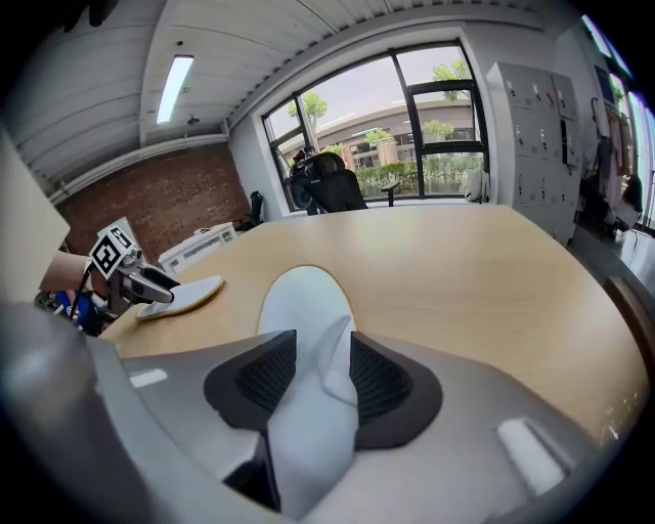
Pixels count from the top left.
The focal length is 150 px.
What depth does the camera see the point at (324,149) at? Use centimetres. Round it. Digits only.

228

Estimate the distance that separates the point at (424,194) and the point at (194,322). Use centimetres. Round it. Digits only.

246

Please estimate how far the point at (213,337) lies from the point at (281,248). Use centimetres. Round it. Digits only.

25

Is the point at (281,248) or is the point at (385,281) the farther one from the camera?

point at (281,248)

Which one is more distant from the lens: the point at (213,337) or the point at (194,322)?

point at (194,322)

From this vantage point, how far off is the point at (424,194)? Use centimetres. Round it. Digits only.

183

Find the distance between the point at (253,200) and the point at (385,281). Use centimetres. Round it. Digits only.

327

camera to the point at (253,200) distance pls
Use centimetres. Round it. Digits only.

283

